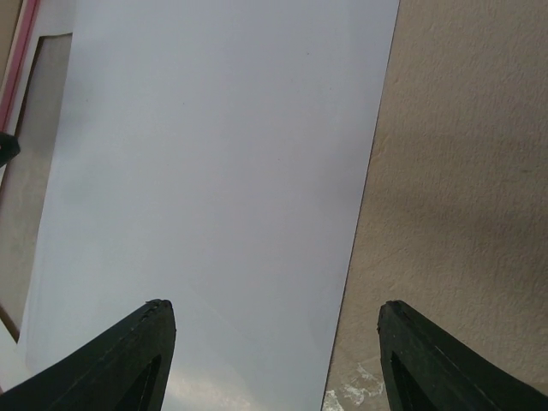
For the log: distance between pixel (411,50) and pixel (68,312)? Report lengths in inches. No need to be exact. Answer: 12 in
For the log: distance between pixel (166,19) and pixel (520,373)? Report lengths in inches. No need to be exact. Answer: 11 in
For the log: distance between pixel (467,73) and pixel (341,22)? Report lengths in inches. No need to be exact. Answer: 3 in
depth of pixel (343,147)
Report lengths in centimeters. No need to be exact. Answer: 15 cm
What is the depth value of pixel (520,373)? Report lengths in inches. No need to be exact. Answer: 4 in
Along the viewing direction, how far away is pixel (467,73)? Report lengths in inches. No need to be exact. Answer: 5 in
